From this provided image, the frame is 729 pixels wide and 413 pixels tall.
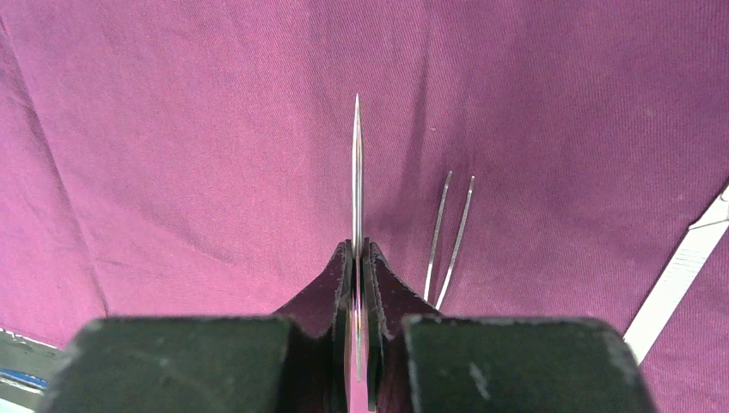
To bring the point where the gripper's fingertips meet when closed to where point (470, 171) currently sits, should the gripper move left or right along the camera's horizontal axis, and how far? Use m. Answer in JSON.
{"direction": "right", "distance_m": 0.040}

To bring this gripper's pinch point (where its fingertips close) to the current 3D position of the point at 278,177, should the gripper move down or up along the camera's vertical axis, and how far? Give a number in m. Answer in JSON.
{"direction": "up", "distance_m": 0.030}

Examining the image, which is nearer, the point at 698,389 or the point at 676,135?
the point at 676,135

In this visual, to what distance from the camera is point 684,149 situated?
112 mm

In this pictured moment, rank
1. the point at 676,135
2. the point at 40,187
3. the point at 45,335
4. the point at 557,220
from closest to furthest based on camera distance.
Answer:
the point at 676,135 → the point at 557,220 → the point at 40,187 → the point at 45,335

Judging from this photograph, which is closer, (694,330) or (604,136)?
(604,136)

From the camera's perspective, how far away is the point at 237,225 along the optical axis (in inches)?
6.95

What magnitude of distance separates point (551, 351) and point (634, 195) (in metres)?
0.118

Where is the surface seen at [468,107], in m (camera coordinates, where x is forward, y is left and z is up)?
(0.124, -0.035, 0.033)

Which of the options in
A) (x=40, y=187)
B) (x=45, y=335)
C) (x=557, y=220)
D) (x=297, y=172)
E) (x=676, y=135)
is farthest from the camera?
(x=45, y=335)

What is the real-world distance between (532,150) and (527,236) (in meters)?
0.034

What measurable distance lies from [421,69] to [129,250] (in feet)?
0.611

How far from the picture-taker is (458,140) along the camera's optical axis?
0.426 feet

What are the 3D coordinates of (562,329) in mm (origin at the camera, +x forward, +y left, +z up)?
(33, -18, -11)

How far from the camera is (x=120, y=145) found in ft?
0.568

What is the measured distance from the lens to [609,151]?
118mm

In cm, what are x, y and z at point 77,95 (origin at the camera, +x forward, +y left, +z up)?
(16.6, 12.8, 5.1)

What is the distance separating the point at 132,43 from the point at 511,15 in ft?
0.463

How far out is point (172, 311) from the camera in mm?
224

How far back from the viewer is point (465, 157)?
132 mm

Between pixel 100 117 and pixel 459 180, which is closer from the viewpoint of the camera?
pixel 459 180

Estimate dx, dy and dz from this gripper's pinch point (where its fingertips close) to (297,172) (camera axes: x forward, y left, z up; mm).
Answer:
(4, 26, 31)

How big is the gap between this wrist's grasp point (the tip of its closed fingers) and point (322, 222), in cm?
2.3

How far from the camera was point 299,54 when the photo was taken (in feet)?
0.430

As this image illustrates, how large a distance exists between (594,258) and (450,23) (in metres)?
0.098

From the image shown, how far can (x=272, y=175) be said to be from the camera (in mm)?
158

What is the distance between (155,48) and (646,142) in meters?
0.178
